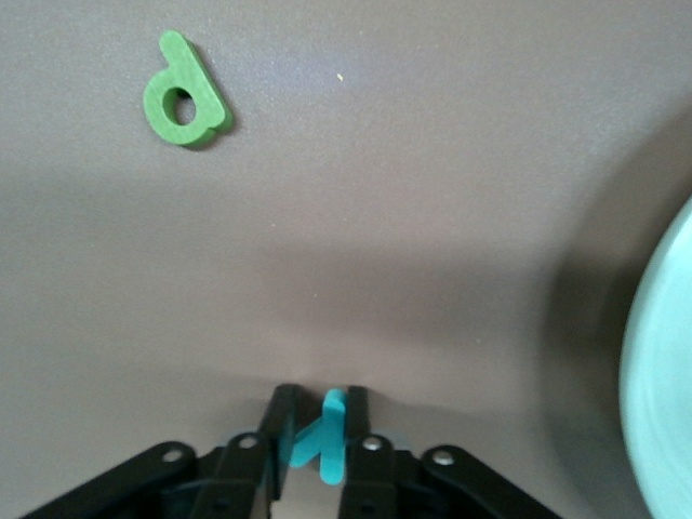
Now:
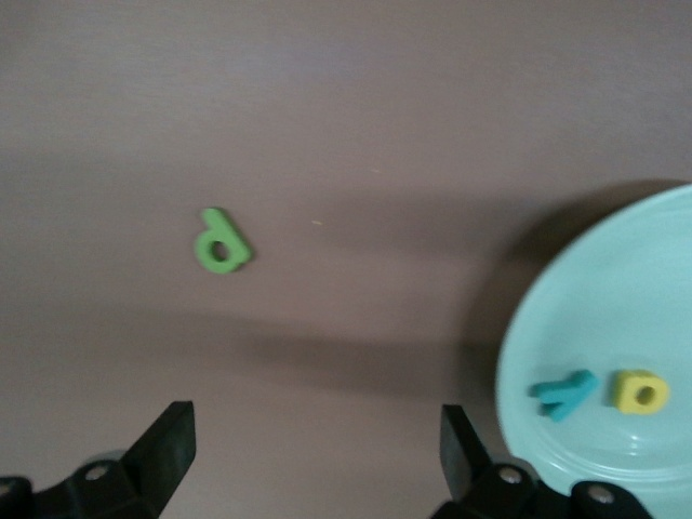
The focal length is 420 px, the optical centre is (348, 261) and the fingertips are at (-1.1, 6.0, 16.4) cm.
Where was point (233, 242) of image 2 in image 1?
[201, 93]
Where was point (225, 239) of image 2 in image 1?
[190, 86]
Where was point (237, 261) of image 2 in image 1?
[208, 126]
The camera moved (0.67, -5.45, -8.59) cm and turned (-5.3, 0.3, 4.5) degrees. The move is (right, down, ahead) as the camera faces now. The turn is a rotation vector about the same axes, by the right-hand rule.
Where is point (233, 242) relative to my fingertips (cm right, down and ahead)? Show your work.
Match in image 1: (201, 93)
Lens distortion: small
With the camera's turn undone = (201, 93) rotated by (5.3, -0.3, -4.5) degrees = (177, 59)
Shift in y = 59 - 242 = -183 px
Pixels from centre = 59 - 261 = -202 px
Depth = (focal length * move down - pixels from centre * move ahead) / shift = (420 * (-5.45) - (-202) * (-8.59)) / (-183) = (-2289 - 1735.18) / (-183) = -4024.18 / (-183) = 22.0 cm
Right of the camera = (x - centre x) * depth / focal length = (233 - 348) * 22.0 / 420 = -6.0 cm
Down from the camera = (y - centre y) * depth / focal length = (242 - 261) * 22.0 / 420 = -1.0 cm
From the fingertips = (right, down, depth) - fingertips = (-6.0, -1.0, 22.0) - (-1.1, 6.0, 16.4) = (-4.9, -7.0, 5.6) cm
Between the fingers? no
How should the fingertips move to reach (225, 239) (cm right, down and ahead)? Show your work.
Match in image 1: (190, 86)
Lens distortion: small
With the camera's turn undone = (190, 86) rotated by (5.3, -0.3, -4.5) degrees = (165, 52)
Shift in y = 52 - 239 = -187 px
Pixels from centre = 52 - 261 = -209 px
Depth = (focal length * move down - pixels from centre * move ahead) / shift = (420 * (-5.45) - (-209) * (-8.59)) / (-187) = (-2289 - 1795.31) / (-187) = -4084.31 / (-187) = 21.8 cm
Right of the camera = (x - centre x) * depth / focal length = (225 - 348) * 21.8 / 420 = -6.4 cm
Down from the camera = (y - centre y) * depth / focal length = (239 - 261) * 21.8 / 420 = -1.1 cm
From the fingertips = (right, down, depth) - fingertips = (-6.4, -1.1, 21.8) - (-1.1, 6.0, 16.4) = (-5.3, -7.1, 5.4) cm
Between the fingers? no
